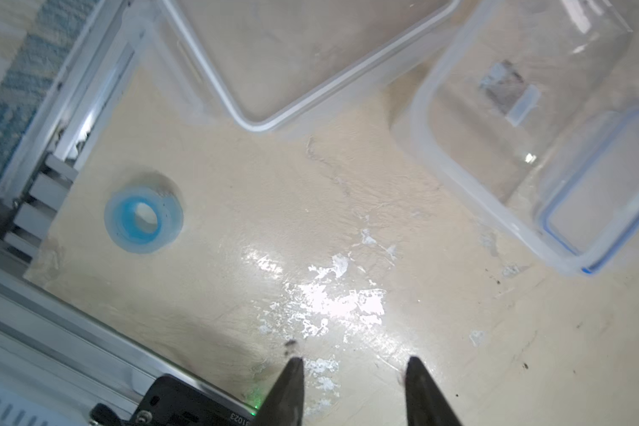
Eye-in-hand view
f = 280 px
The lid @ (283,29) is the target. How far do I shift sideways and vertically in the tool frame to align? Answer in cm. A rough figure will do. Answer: 6 cm left; 10 cm up
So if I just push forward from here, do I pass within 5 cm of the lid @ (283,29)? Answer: no
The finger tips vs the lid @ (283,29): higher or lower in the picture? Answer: lower
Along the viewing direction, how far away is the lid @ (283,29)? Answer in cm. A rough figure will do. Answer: 23 cm
